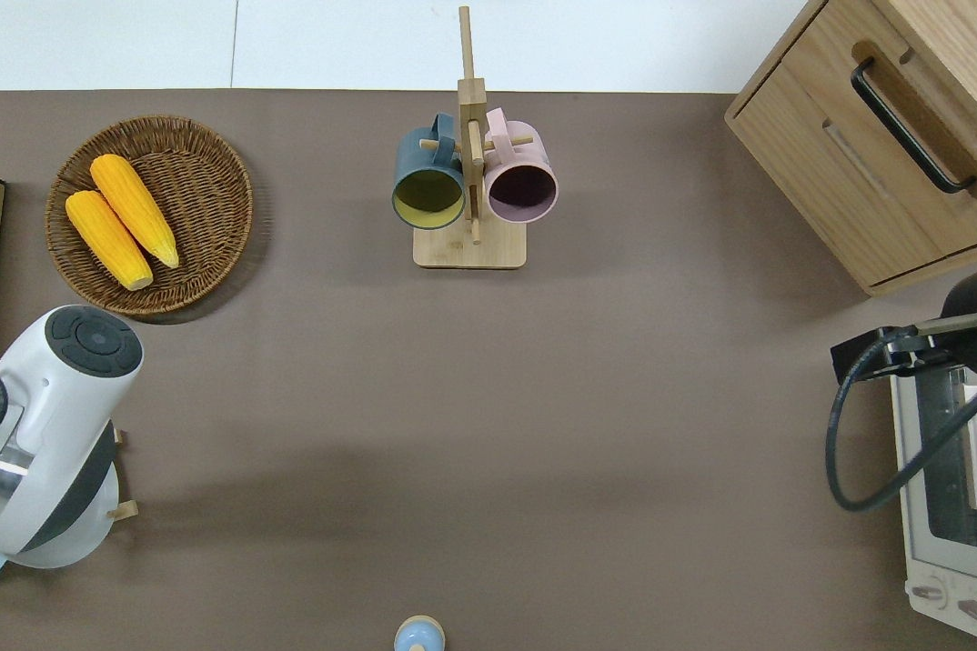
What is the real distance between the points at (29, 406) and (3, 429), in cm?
2.0
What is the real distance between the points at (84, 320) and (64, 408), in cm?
6.6
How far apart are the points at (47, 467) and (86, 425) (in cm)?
4.0
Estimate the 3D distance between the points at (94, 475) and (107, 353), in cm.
9.0
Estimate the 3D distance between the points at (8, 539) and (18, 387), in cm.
10.1
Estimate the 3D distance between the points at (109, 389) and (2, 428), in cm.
6.9
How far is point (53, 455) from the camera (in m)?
0.43
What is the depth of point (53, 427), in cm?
43.1
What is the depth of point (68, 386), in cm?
43.7
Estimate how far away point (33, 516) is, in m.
0.42
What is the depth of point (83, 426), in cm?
45.1
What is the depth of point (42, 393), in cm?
42.8
